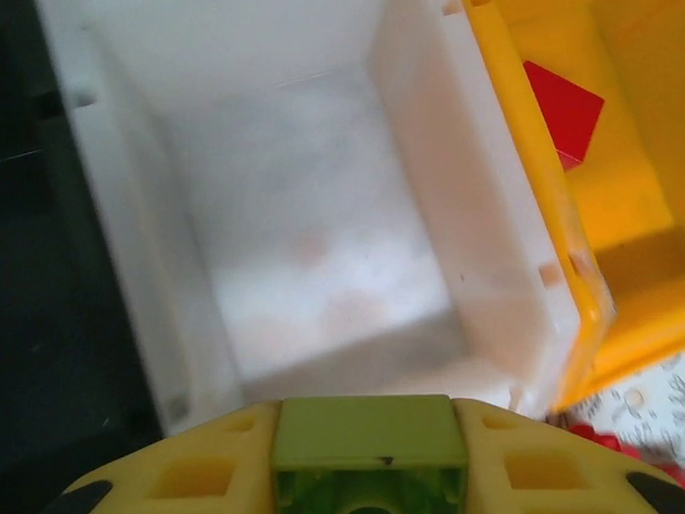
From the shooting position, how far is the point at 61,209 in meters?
0.129

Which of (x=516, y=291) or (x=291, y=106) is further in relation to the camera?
(x=291, y=106)

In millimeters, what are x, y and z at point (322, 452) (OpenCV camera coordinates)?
(-3, 30, 74)

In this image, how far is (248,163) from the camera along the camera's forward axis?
8.32 inches

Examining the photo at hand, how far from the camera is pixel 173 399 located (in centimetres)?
12.6

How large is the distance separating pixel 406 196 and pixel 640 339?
0.110 m

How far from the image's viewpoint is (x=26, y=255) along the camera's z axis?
0.198 meters

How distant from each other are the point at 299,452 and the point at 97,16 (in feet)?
0.442

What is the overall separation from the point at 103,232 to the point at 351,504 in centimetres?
9.7

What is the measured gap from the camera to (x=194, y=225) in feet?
0.674

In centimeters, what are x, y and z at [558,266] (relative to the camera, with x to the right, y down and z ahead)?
(6.4, 0.3, 14.0)

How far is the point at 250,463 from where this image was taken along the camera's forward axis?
70 mm

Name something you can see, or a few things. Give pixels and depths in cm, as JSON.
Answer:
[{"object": "black bin", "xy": [11, 261], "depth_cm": 19.8}, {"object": "orange bin", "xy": [630, 225], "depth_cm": 22.5}, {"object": "olive-green lego", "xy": [370, 432], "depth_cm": 7.6}, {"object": "white bin", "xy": [293, 200], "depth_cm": 21.2}]

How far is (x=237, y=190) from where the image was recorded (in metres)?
0.210

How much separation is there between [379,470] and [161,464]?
0.109 ft

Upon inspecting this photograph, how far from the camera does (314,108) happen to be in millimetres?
216

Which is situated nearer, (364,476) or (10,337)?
(364,476)

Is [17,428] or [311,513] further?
[17,428]
